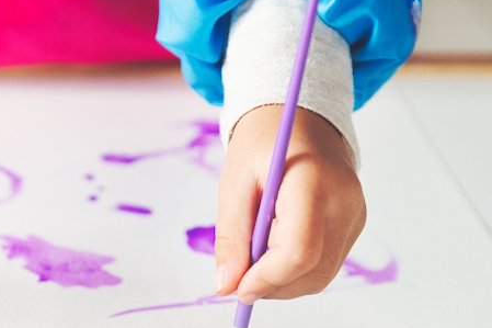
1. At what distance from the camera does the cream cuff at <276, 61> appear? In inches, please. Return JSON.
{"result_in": 19.6}
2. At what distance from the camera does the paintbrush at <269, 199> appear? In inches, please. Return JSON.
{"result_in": 17.2}
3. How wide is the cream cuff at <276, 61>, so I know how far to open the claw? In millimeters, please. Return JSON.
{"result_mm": 53}
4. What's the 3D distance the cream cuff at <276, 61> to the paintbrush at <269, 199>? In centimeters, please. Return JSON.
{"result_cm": 8.1}
